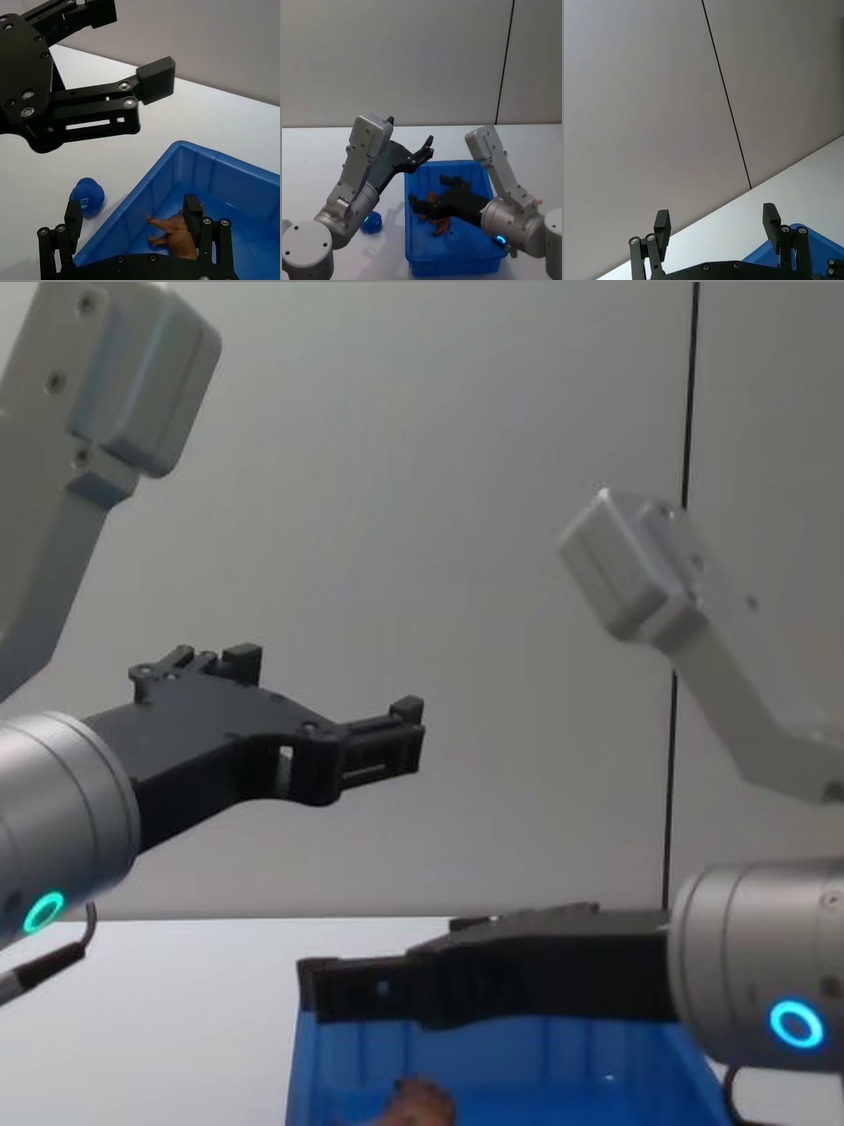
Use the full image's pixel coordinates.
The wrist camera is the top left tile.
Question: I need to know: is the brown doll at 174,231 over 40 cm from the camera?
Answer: No.

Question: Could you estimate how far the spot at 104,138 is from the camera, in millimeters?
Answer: From where the picture was taken, the spot at 104,138 is about 430 mm away.

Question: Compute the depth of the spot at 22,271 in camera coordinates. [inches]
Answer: In this image, the depth of the spot at 22,271 is roughly 10.8 in.

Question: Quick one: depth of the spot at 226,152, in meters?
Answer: The camera sees the spot at 226,152 at a depth of 0.384 m.

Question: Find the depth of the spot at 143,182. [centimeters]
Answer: Looking through the camera, the spot at 143,182 is about 26.3 cm away.

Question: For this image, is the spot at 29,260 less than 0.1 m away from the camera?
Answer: No.

